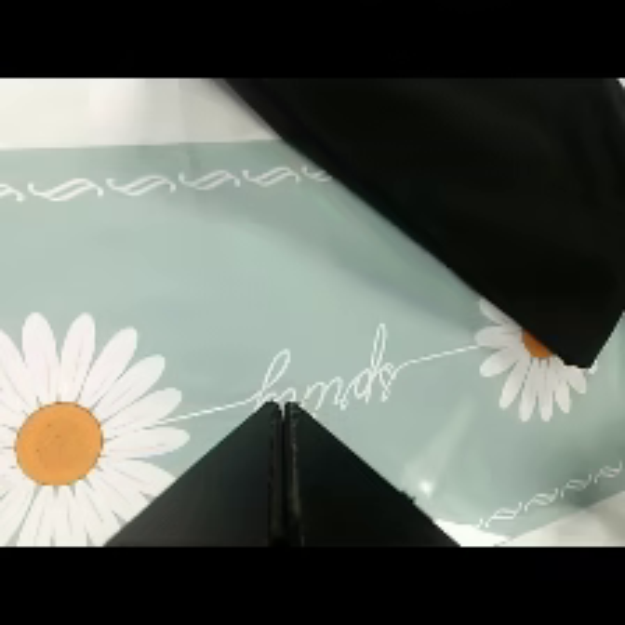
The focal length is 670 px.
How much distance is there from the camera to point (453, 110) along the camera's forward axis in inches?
15.67

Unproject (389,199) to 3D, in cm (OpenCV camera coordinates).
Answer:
(5.6, -7.0, 38.0)

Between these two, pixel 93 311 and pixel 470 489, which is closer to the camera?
pixel 93 311

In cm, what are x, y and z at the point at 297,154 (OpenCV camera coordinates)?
(0.3, -8.9, 35.5)

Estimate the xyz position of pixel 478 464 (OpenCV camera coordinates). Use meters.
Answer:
(0.119, 0.090, 0.424)

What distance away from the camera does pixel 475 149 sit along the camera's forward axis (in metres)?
0.40

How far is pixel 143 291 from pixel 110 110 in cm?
8.4

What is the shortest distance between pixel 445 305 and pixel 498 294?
40 millimetres

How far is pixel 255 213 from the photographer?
34.4cm

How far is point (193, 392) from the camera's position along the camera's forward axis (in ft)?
1.08

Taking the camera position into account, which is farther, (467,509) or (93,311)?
(467,509)

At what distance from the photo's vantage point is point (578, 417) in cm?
46.8

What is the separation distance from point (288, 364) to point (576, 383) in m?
0.23

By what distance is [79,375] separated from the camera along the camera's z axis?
303mm

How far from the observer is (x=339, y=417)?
14.66 inches

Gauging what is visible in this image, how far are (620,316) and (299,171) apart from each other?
0.24 metres

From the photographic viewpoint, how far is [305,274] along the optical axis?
360 mm

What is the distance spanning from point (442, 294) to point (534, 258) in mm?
68

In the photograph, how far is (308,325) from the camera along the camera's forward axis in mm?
361

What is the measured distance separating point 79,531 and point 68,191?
15.4cm
